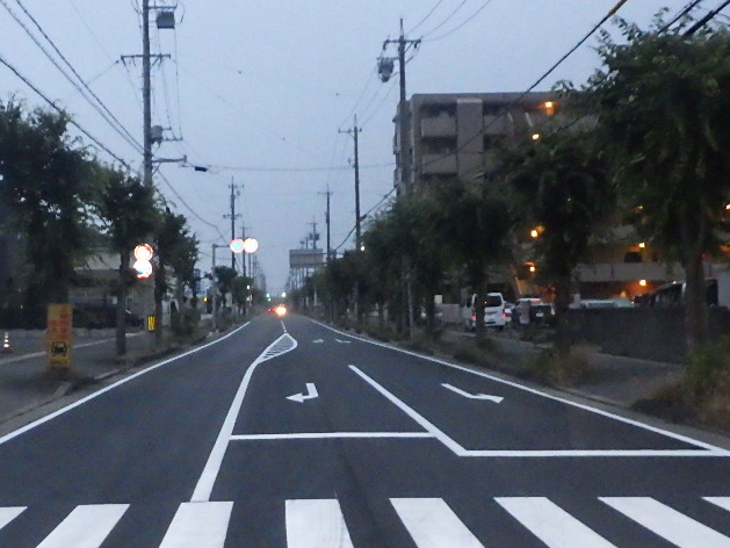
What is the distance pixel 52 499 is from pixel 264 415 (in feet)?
30.2

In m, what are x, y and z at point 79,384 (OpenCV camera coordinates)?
(-6.75, 2.62, 30.89)

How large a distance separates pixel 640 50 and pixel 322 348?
104ft

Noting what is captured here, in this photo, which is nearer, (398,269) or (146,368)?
(146,368)

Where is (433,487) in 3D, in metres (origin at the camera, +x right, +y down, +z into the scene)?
(0.73, 2.28, 14.27)

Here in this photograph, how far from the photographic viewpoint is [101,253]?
3819 cm

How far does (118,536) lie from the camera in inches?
453

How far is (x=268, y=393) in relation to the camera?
27799 millimetres

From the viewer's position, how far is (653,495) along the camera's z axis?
13.8m

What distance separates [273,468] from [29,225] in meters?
19.3

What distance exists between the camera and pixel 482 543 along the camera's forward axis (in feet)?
36.6

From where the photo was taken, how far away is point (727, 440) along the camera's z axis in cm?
1906

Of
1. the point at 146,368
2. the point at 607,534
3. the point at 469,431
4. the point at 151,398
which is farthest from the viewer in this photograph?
the point at 146,368

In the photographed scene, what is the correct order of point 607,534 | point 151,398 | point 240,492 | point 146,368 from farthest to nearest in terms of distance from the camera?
point 146,368 → point 151,398 → point 240,492 → point 607,534

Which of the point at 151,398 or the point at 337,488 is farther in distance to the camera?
the point at 151,398

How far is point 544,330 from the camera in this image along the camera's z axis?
51384 mm

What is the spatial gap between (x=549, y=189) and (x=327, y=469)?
18238 millimetres

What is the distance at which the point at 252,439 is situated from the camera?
18.9 m

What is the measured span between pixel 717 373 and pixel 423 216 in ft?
80.1

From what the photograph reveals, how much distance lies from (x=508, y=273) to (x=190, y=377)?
17.3m

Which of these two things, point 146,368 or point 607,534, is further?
point 146,368

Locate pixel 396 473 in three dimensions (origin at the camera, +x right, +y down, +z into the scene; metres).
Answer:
(0.36, 2.30, 15.35)

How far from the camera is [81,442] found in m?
18.9
